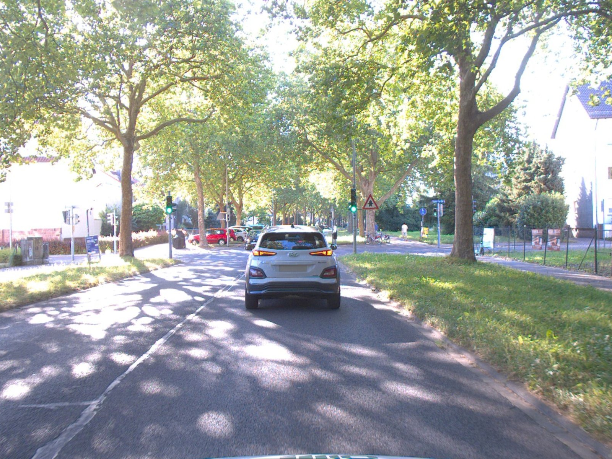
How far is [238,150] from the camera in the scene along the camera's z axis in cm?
4799

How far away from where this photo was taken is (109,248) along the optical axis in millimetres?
48962

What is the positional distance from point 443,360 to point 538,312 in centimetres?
313

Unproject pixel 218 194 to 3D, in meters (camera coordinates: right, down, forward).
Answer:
(-8.98, -3.40, 63.22)

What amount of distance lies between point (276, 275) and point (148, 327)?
239cm

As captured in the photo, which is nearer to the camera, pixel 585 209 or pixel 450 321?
pixel 450 321

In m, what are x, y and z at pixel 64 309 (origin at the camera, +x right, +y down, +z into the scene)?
(-4.86, 1.53, 12.37)

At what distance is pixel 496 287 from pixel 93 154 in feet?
90.3

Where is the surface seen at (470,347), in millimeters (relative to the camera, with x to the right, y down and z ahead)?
(2044, 1394, 7716)

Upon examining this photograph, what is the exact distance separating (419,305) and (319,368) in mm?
4645

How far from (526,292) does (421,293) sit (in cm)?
208

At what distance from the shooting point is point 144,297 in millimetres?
14418

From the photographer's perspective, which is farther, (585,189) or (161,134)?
(585,189)

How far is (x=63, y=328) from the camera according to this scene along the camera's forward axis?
962 cm

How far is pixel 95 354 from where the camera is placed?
7785mm

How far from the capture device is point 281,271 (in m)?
11.0

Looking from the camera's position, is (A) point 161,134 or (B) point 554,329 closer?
(B) point 554,329

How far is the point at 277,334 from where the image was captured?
8.91 meters

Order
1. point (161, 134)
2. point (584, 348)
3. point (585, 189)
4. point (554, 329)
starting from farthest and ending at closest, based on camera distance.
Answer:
1. point (585, 189)
2. point (161, 134)
3. point (554, 329)
4. point (584, 348)

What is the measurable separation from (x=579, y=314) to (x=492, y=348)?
2.75 m

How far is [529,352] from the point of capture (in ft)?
20.3

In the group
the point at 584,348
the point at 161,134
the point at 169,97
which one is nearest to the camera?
the point at 584,348

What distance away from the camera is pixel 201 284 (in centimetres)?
1775
